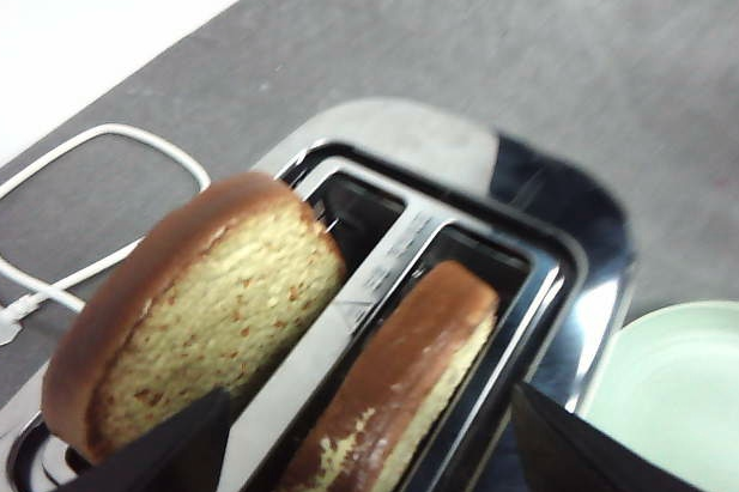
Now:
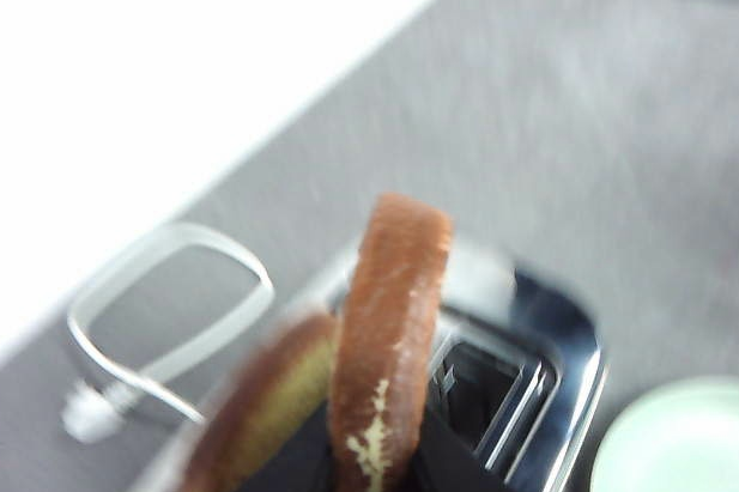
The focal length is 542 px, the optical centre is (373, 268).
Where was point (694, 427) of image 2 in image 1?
[686, 352]
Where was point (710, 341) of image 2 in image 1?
[704, 261]
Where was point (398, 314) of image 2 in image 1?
moved
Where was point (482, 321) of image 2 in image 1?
[481, 204]
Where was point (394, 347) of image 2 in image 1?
moved
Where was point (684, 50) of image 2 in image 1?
out of view
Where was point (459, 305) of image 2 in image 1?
[452, 185]
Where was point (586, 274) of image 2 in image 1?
hidden
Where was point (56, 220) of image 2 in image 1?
out of view
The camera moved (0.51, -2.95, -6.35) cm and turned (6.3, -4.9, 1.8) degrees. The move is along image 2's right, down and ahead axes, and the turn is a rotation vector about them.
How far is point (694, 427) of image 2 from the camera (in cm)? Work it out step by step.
In image 1: (686, 352)
Lens distortion: small
Corrected for the turn = (686, 352) rotated by (-6.3, 4.9, -1.8) degrees = (763, 409)
Shift in x = 763 - 694 = 69 px
Pixels from centre = 763 - 373 = 390 px
Depth = (focal length * move right - pixels from centre * move ahead) / shift = (542 * 0.51 - 390 * (-6.35)) / 69 = (276.42 - (-2476.5)) / 69 = 2752.92 / 69 = 39.9 cm
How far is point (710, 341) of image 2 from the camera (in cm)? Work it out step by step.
In image 1: (704, 261)
Lens distortion: small
Corrected for the turn = (704, 261) rotated by (-6.3, 4.9, -1.8) degrees = (773, 310)
Shift in x = 773 - 710 = 63 px
Pixels from centre = 773 - 373 = 400 px
Depth = (focal length * move right - pixels from centre * move ahead) / shift = (542 * 0.51 - 400 * (-6.35)) / 63 = (276.42 - (-2540)) / 63 = 2816.42 / 63 = 44.7 cm
